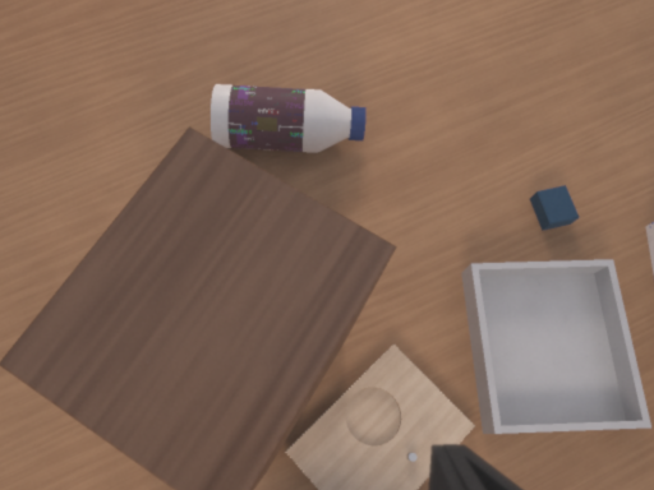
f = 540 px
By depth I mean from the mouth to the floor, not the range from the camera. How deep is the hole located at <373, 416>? 5 mm.
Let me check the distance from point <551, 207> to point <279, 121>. 251 mm.
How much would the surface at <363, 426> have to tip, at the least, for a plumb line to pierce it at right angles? 0°.
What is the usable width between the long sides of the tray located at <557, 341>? 109 mm.
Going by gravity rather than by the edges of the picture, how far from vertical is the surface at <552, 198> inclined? 90°.
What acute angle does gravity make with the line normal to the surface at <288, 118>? 28°.
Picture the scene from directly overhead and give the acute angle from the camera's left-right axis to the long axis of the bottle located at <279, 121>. 2°.
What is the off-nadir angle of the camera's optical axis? 19°.
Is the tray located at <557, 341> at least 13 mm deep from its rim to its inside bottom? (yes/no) Yes.
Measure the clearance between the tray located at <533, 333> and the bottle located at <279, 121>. 145 mm.
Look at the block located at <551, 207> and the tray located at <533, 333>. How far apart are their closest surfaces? 37 mm.
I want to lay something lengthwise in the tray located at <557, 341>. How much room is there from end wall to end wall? 123 mm.
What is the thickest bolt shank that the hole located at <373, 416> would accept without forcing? 44 mm.
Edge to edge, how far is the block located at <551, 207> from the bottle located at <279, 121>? 162 mm.
